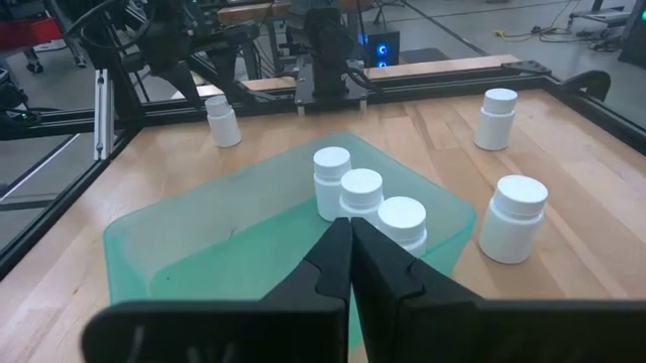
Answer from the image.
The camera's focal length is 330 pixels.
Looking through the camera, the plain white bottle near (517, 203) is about 253 millimeters away.
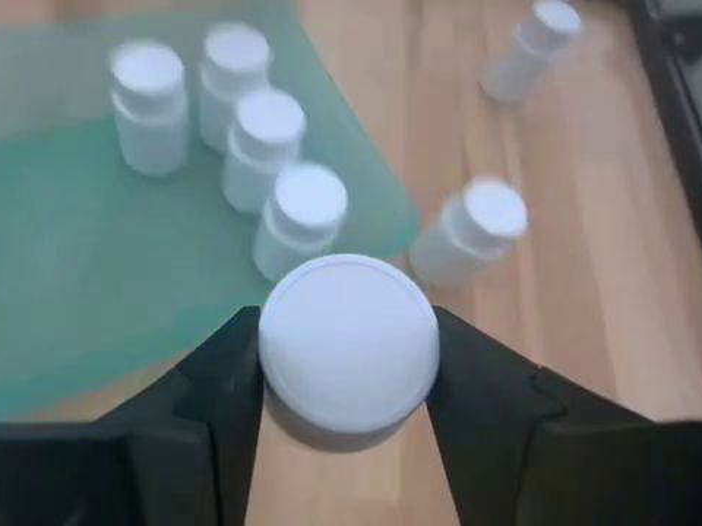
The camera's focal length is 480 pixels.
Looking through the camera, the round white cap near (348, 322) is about 94 millimeters away.
